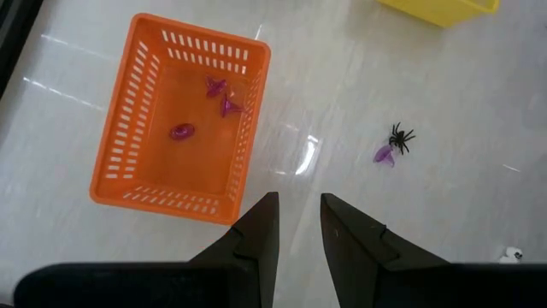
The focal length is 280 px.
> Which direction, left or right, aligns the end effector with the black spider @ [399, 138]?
right
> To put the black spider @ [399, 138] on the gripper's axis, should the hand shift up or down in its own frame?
down
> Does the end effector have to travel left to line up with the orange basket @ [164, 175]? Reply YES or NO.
YES
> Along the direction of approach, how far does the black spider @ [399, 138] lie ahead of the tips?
7.7 in
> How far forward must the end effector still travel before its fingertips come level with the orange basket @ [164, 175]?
5.8 in
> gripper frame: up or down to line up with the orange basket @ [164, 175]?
down
